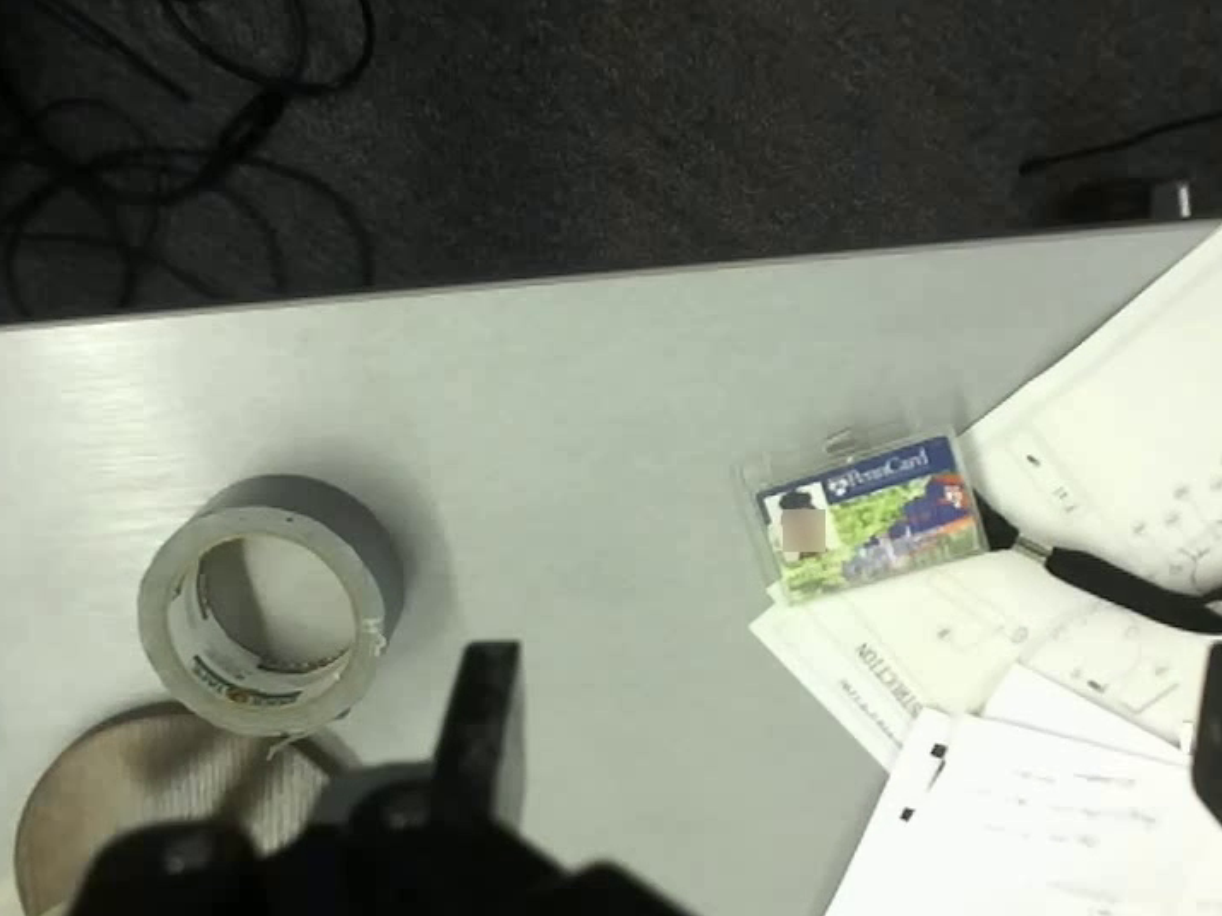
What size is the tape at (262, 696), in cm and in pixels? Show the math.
True size ≈ 11.2 cm
Edge pixels: (211, 722), (330, 485)
Size in pixels = √((330 - 211)² + (722 - 485)²) = 265 px
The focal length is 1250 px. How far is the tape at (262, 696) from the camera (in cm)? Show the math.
Depth = focal length × true size / size in pixels = 1250 × 11.2 / 265 = 52.8 cm
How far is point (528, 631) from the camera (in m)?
0.574
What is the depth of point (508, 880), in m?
0.101
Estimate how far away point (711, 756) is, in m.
0.593
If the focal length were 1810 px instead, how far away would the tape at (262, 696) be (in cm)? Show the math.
Depth = focal length × true size / size in pixels = 1810 × 11.2 / 265 = 76.5 cm
